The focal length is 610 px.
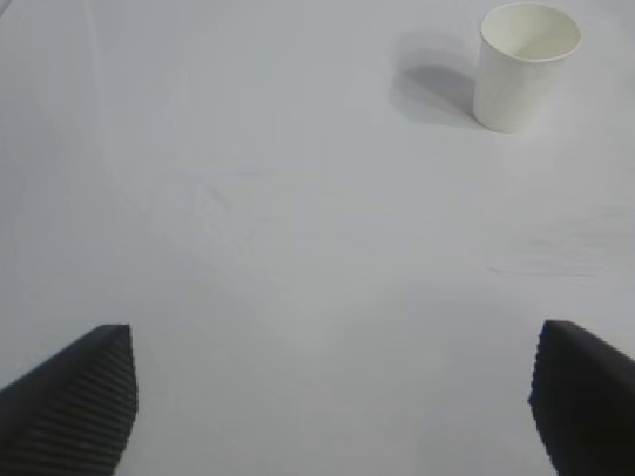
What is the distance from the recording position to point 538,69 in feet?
1.417

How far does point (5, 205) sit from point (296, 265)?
8.77 inches

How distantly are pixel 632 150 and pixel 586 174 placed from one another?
0.051m

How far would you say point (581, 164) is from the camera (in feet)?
1.571

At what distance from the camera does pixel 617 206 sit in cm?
45.3

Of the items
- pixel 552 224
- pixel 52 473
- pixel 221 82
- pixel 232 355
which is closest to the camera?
pixel 52 473

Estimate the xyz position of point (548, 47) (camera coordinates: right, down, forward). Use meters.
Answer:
(0.186, -0.154, 0.479)

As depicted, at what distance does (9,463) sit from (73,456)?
0.064ft

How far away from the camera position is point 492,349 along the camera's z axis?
385 mm

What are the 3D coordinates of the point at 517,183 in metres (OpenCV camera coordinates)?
(0.156, -0.043, 0.468)

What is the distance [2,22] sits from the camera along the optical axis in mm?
586

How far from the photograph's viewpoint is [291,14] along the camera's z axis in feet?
1.953

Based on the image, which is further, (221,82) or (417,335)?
(221,82)

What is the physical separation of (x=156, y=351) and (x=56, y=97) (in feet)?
0.868

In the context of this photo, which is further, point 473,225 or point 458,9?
point 458,9

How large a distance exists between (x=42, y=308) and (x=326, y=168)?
0.225m

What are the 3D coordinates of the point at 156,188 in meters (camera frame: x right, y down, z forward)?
(-0.123, -0.038, 0.470)

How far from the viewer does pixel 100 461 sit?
0.108 meters

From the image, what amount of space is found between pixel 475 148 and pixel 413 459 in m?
0.256

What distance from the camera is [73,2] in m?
0.604

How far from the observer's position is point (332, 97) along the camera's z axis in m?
0.526

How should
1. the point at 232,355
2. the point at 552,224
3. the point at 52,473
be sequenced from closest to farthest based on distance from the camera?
the point at 52,473, the point at 232,355, the point at 552,224
